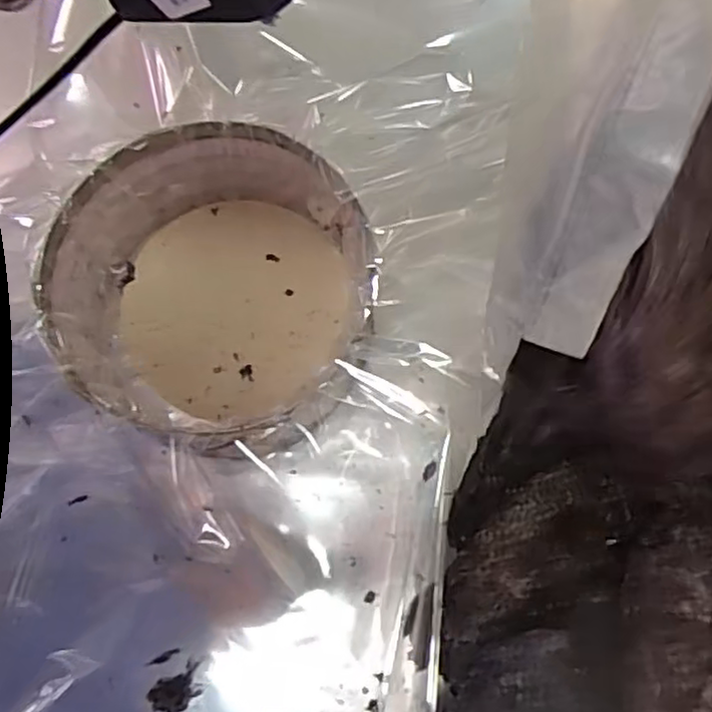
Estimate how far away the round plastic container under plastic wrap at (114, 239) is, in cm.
43.5
